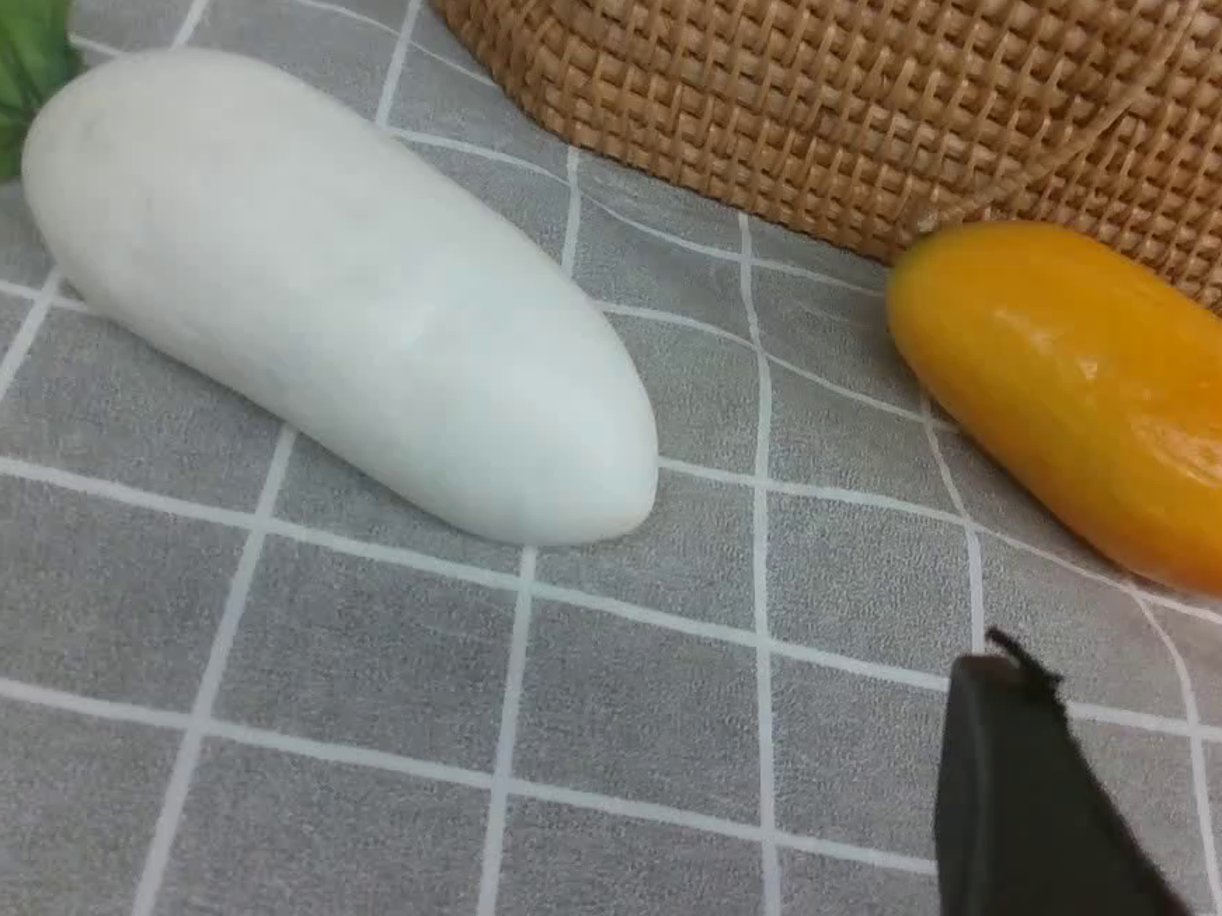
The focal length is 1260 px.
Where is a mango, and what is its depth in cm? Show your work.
Pixel: (1134, 413)
Opposite edges: (1066, 525), (1202, 308)
Span in pixels = √((1202 − 1066)² + (525 − 308)²) = 256 px
Physical span ≈ 5.6 cm
Distance from the camera = focal length × physical span ÷ span in pixels = 1260 × 5.6 ÷ 256 = 27.6 cm
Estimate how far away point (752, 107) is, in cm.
30.9
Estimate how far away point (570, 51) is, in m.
0.31
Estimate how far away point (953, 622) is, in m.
0.27
